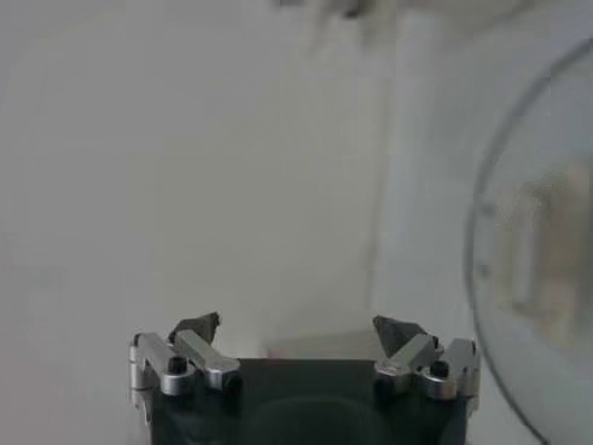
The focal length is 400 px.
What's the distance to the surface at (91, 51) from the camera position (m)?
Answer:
roughly 0.606 m
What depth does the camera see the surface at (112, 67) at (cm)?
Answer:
roughly 61.7 cm
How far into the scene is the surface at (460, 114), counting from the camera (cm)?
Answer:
roughly 44.4 cm
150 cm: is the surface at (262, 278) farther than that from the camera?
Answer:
no
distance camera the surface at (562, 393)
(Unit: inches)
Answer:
roughly 11.9 in
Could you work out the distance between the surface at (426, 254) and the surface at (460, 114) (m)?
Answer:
roughly 0.177 m
